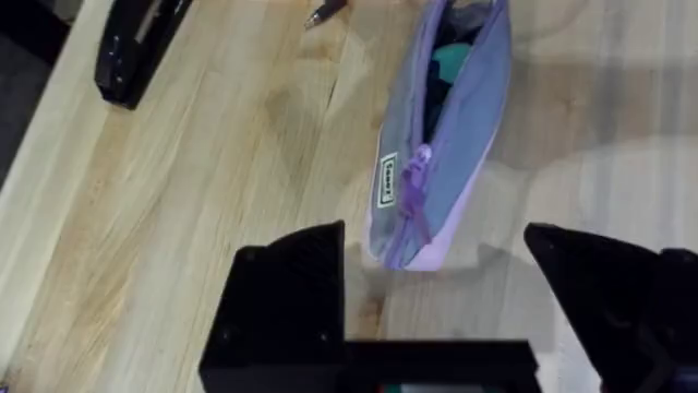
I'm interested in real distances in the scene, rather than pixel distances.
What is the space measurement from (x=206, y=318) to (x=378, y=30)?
314 mm

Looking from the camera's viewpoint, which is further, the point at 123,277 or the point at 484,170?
the point at 123,277

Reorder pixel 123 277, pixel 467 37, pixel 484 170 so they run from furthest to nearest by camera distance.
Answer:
pixel 123 277
pixel 484 170
pixel 467 37

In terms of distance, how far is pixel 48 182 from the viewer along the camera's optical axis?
15.87 inches

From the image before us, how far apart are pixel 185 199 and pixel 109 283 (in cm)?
10.3

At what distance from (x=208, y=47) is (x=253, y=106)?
0.089m

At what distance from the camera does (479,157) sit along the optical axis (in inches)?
12.06

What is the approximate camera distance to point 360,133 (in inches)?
14.44

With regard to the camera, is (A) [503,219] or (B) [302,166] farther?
(B) [302,166]

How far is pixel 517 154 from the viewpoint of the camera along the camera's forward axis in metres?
0.342

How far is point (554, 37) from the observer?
1.194 ft

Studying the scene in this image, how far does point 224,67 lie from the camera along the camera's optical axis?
40.6 centimetres

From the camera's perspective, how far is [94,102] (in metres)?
0.419

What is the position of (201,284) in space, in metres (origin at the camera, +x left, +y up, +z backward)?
(0.129, -0.075, -0.354)

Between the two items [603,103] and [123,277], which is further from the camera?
[123,277]

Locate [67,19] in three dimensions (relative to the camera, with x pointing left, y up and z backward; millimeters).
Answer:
(1008, 655, -1435)

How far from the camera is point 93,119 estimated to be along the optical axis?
0.414 m

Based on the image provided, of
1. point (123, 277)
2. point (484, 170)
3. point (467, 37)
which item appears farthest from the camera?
point (123, 277)

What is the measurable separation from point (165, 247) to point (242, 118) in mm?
142

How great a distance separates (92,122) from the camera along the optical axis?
1.355 feet

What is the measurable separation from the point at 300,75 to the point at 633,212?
12.34 inches

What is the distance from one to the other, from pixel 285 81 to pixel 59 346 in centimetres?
32.1

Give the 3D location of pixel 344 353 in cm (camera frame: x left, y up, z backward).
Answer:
(0.0, -3.4, -8.7)
